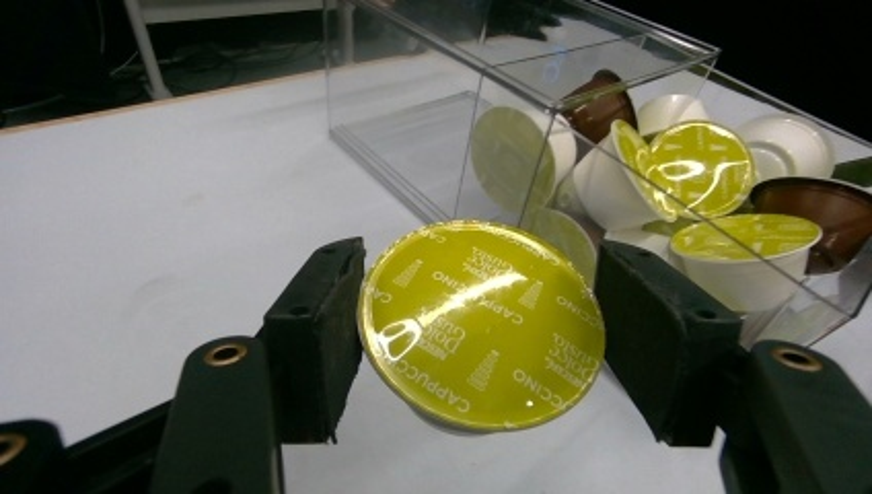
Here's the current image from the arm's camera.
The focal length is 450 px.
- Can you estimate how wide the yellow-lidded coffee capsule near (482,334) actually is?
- 5.1 centimetres
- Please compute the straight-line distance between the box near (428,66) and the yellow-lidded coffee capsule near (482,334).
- 24.8 centimetres
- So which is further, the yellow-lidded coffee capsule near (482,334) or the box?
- the box
